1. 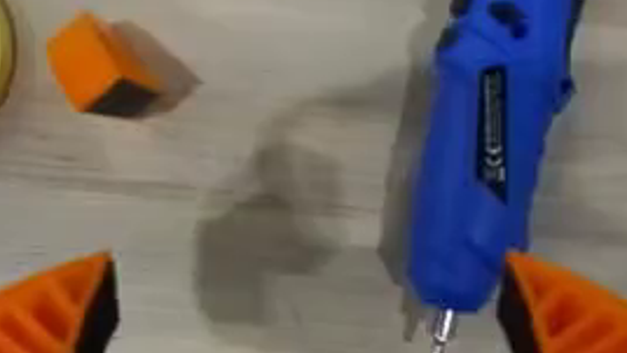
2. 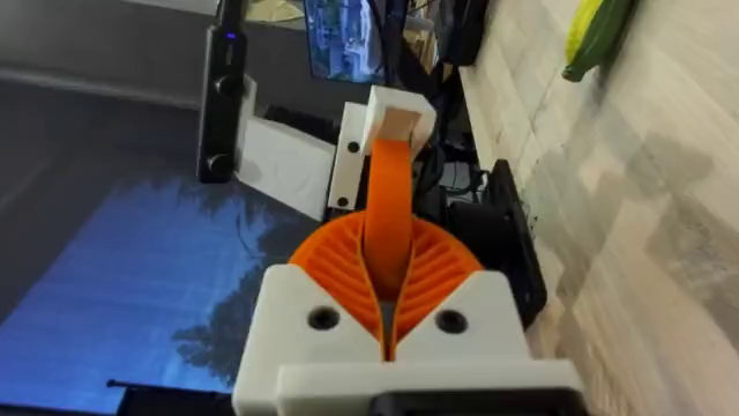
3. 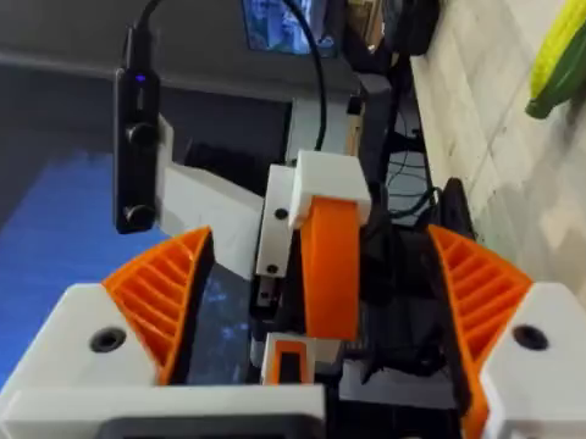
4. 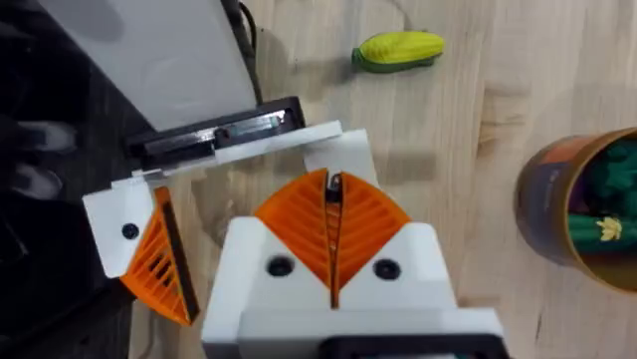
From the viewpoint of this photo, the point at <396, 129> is 391 mm away.
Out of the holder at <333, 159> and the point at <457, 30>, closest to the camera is the holder at <333, 159>.
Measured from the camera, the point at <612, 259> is 353 mm away.
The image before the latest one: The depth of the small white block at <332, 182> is 215 mm.
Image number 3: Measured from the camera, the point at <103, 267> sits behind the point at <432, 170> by 1705 mm.
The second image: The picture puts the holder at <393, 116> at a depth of 221 mm.
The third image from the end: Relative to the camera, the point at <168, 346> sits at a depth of 2003 mm.
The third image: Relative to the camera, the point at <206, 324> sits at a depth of 2231 mm.
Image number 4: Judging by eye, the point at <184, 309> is 232 mm from the camera.
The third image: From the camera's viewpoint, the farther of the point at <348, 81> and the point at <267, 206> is the point at <348, 81>.
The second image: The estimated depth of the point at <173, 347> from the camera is 2004 mm.
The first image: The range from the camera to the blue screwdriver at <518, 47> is 333 mm.
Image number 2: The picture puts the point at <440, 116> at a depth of 916 mm.
